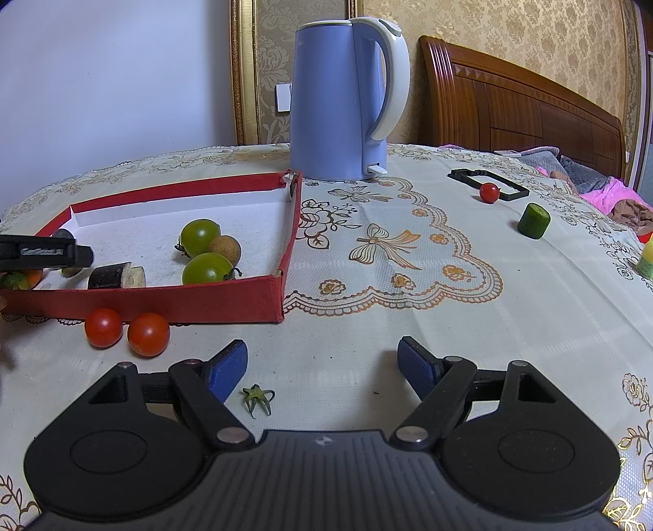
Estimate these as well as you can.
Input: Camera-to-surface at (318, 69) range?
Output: 33.4 cm
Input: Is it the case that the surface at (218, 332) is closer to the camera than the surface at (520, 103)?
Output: Yes
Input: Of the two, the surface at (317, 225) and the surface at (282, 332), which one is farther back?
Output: The surface at (317, 225)
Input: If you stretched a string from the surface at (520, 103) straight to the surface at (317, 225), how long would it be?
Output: 123.7 cm
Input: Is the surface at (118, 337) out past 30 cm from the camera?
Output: No
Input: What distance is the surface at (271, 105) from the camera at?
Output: 81.7 cm
